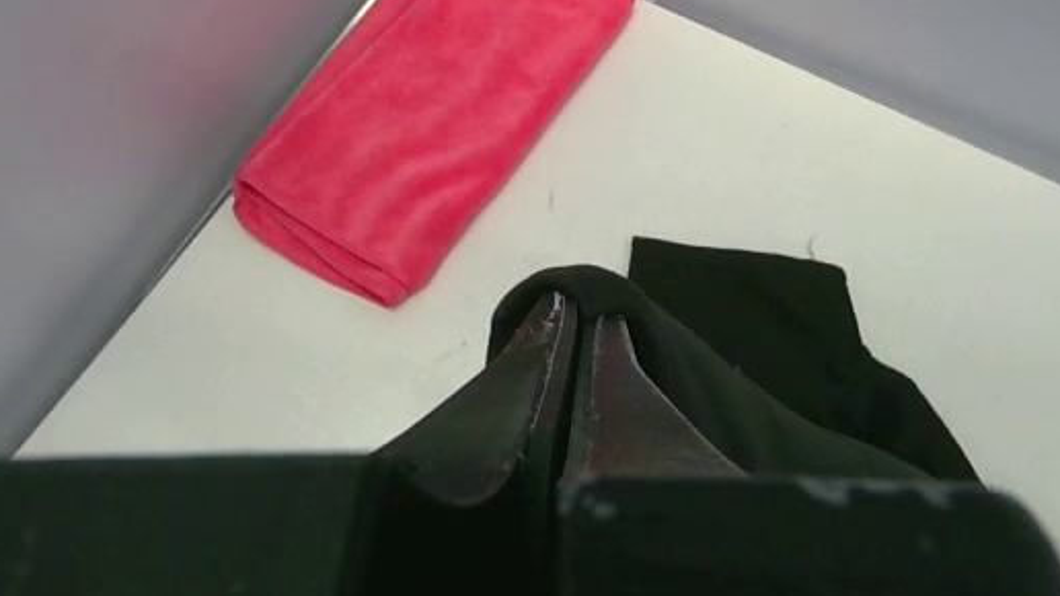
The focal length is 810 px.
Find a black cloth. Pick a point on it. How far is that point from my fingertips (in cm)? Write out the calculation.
Where the fingertips would meet: at (580, 316), depth ≈ 14.9 cm
Black cloth: at (773, 315), depth ≈ 51.4 cm
Forward = object depth − fingertip depth = 51.4 − 14.9 = 36.5 cm
Right of the fingertips ≈ 11.0 cm
Down from the fingertips ≈ 4.1 cm
Distance = √(forward² + right² + down²) = √(36.5² + 11.0² + 4.1²) = 38.3 cm
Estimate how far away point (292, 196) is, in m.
0.52
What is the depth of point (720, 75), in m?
0.60
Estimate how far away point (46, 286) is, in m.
0.47
